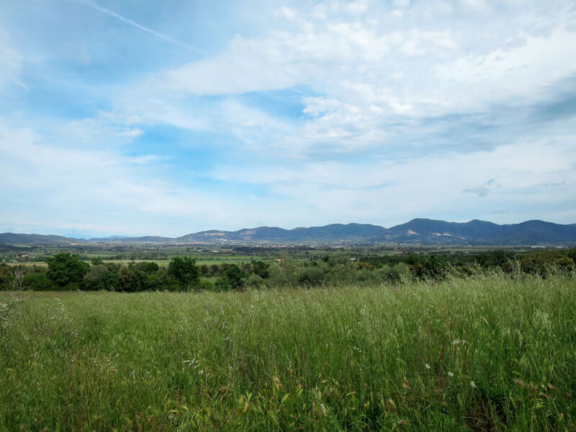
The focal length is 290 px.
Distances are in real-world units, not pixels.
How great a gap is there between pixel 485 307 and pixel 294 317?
126 inches

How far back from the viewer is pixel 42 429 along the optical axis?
2.82 m

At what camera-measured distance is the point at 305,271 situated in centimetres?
3170

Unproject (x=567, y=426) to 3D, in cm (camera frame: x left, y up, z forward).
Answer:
(-201, -152, 209)

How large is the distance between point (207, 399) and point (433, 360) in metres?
2.50

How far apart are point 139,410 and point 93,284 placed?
74724 mm

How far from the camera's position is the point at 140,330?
6.43 metres

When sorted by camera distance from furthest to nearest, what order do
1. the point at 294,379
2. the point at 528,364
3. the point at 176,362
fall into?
1. the point at 176,362
2. the point at 294,379
3. the point at 528,364

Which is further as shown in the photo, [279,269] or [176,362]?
[279,269]

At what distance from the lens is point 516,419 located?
7.07 ft

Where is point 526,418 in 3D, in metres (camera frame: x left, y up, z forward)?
(-1.83, -1.56, 2.22)

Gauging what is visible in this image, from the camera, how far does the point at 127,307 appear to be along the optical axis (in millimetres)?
10000

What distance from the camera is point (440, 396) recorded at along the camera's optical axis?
2576mm

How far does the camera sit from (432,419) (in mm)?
2393

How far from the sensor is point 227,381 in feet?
11.4

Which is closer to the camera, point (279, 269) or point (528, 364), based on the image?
point (528, 364)

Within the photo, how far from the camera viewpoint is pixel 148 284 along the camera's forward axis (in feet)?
212

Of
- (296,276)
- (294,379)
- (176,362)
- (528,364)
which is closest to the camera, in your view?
(528,364)

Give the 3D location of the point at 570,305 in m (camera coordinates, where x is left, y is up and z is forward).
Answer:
(-4.43, -1.40, 4.54)

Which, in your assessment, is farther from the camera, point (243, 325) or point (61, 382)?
point (243, 325)

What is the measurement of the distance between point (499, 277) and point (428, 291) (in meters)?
2.80

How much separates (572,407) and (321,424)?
1947mm

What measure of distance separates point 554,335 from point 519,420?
4.82ft
